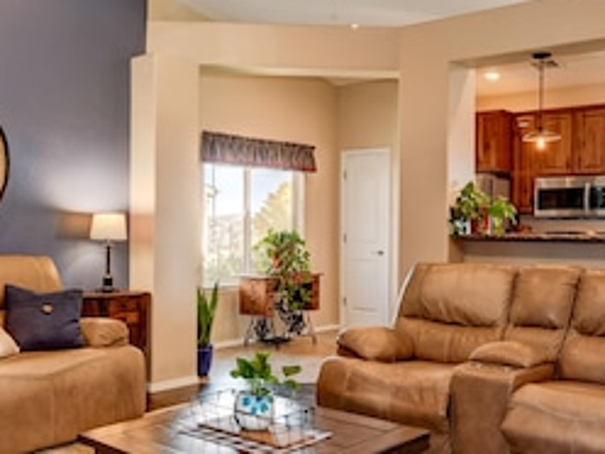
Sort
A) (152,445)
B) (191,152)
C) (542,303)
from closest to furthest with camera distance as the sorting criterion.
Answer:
(152,445) → (542,303) → (191,152)

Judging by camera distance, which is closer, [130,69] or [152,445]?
[152,445]

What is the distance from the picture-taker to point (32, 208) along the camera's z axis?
505 centimetres

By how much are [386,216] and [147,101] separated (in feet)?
12.1

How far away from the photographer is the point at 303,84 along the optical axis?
8346 millimetres

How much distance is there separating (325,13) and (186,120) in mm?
2215

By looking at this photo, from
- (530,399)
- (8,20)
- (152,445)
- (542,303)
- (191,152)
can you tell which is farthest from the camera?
(191,152)

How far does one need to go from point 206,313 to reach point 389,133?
3332 millimetres

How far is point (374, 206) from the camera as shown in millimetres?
8586

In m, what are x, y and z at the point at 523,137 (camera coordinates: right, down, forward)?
(2.57, -1.04, 8.76)

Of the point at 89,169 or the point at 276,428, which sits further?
the point at 89,169

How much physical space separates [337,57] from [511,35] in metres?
1.36

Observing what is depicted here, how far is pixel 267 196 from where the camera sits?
815 cm

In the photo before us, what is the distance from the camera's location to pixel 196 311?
5920mm

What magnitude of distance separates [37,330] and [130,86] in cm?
222

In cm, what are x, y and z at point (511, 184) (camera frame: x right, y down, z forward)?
(252, -52, 912)

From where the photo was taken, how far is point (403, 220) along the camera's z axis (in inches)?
230

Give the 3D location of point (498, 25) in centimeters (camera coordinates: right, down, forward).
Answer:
(139, -144, 533)

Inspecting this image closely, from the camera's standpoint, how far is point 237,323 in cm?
770

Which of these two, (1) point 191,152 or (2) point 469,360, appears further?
(1) point 191,152

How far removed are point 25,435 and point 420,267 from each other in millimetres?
2458

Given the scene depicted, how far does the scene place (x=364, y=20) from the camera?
288 inches

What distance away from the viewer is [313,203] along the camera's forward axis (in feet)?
28.1
